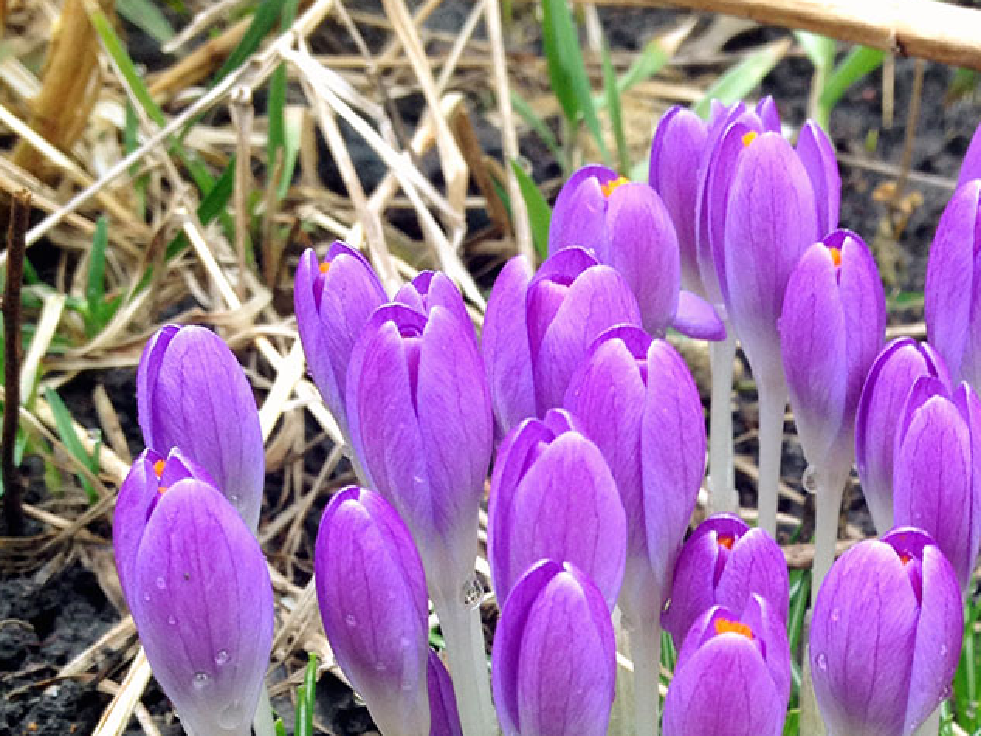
Relative to the camera, the purple crocus flower located at (645,453) sits at a depth of 28.4 cm.
Seen from the camera, the crocus bud located at (202,614) lies at a depth of 27.0 cm.
From the viewpoint of this photo, point (151,592) is 26.7 cm away.
The real-world distance between the purple crocus flower located at (645,453) and the crocus bud located at (202,614) is approximately 5.5 cm.
Measured in 3D, the distance from point (151,592) to point (465,436) is 4.4 cm.
